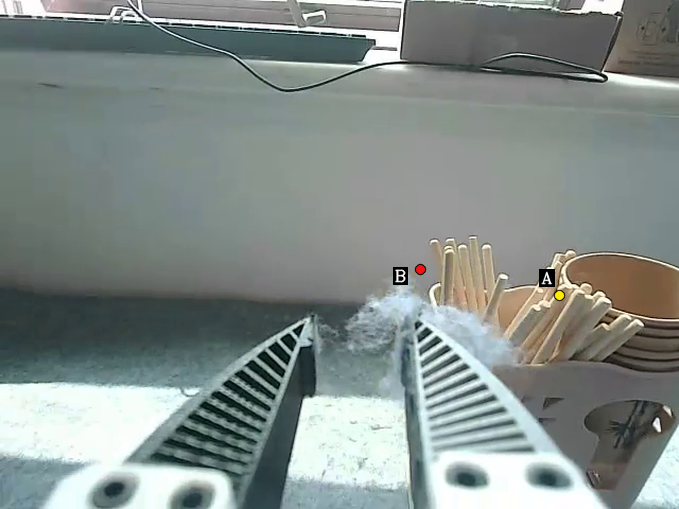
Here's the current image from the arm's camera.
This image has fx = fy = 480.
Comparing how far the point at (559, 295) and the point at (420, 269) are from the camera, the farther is the point at (420, 269).
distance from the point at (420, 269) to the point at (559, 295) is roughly 0.303 meters
